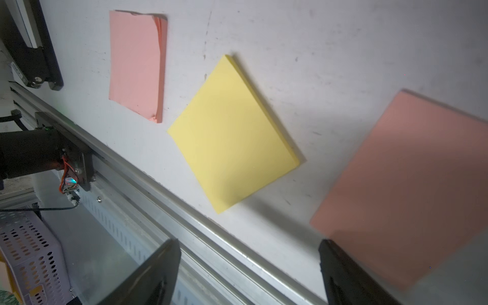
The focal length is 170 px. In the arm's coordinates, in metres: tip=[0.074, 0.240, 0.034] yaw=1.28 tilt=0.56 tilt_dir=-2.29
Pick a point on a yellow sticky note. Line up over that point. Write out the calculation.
Yellow sticky note: at (231, 142)
Spot straight below the gripper: (266, 220)
Error right in the picture ≈ -0.026 m
Error up in the picture ≈ 0.050 m
Picture right, in the arm's axes = (cos(yaw), sin(yaw)) = (cos(1.28), sin(1.28)) = (0.287, 0.958)
Picture up, in the arm's axes = (-sin(yaw), cos(yaw)) = (-0.958, 0.287)
Move = error right × picture right + error up × picture up = -0.026 × (0.287, 0.958) + 0.050 × (-0.958, 0.287) = (-0.055, -0.011) m
Target = tip + move = (0.074, 0.240) + (-0.055, -0.011) = (0.019, 0.229) m
Distance to move = √((-0.055)² + (-0.011)²) = 0.056 m
Lined up before moving (within 0.02 m)? 0.056 ≥ 0.02, so no
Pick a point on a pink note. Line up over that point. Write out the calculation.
Pink note: at (138, 32)
Spot straight below the gripper: (266, 220)
Error right in the picture ≈ -0.116 m
Error up in the picture ≈ 0.127 m
Picture right, in the arm's axes = (cos(yaw), sin(yaw)) = (cos(1.28), sin(1.28)) = (0.287, 0.958)
Picture up, in the arm's axes = (-sin(yaw), cos(yaw)) = (-0.958, 0.287)
Move = error right × picture right + error up × picture up = -0.116 × (0.287, 0.958) + 0.127 × (-0.958, 0.287) = (-0.155, -0.075) m
Target = tip + move = (0.074, 0.240) + (-0.155, -0.075) = (-0.081, 0.165) m
Distance to move = √((-0.155)² + (-0.075)²) = 0.172 m
Lined up before moving (within 0.02 m)? 0.172 ≥ 0.02, so no
